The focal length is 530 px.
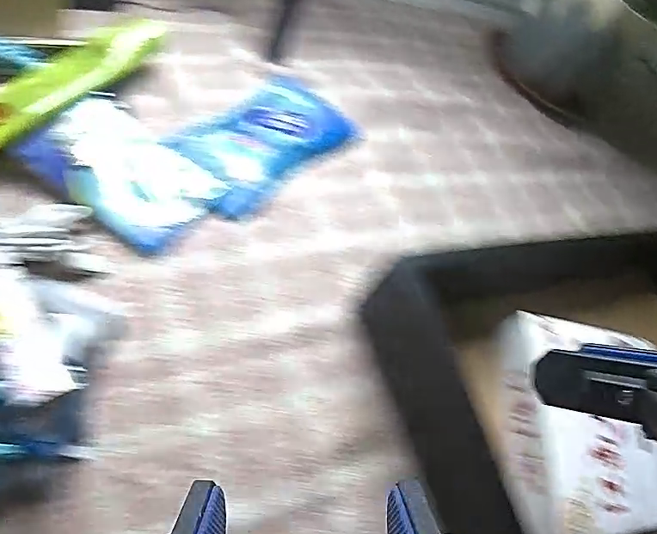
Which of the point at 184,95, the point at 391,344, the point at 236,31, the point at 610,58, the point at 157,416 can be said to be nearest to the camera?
the point at 157,416

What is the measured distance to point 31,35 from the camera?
24.4cm

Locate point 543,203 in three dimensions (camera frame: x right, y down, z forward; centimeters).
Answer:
(15.7, -5.1, 36.5)

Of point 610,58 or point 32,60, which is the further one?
point 610,58

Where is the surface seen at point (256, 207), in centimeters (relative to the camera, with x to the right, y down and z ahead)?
(-3.5, -3.0, 26.1)

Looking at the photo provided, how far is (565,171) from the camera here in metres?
0.41

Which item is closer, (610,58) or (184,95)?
(184,95)

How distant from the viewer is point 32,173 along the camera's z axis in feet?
0.72

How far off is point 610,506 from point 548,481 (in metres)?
0.04

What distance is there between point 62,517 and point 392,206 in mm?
227

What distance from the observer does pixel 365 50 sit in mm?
380

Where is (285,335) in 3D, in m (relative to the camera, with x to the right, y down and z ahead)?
(-0.019, 0.030, 0.230)

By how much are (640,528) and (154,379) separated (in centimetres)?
24.0

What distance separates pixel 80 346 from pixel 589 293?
31.4 cm

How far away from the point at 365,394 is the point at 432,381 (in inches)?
1.38

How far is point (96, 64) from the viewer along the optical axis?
242mm

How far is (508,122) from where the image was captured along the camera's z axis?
405mm

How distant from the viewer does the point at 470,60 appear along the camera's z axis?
441mm

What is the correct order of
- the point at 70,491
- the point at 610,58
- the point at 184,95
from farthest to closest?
1. the point at 610,58
2. the point at 184,95
3. the point at 70,491

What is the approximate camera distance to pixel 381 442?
220 mm

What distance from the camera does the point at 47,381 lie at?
15.2 centimetres

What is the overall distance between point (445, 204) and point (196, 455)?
0.21 meters
